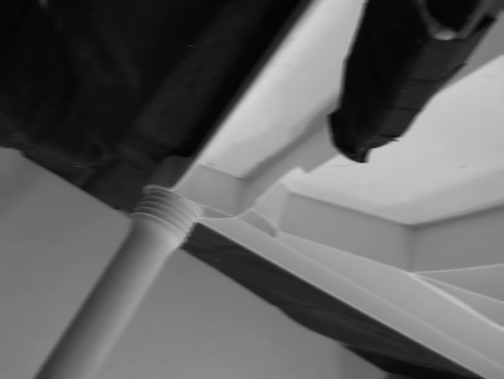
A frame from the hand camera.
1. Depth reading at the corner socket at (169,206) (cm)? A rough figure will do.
32 centimetres
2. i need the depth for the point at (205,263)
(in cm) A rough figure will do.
66 centimetres
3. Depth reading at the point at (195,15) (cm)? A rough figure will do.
18 centimetres
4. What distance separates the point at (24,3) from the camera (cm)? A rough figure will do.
7 centimetres
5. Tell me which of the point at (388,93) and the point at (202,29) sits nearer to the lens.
the point at (388,93)
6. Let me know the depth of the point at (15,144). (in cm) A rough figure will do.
8 centimetres
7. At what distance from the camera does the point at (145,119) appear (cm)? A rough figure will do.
30 centimetres
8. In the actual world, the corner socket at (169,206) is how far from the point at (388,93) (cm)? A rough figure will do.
27 centimetres
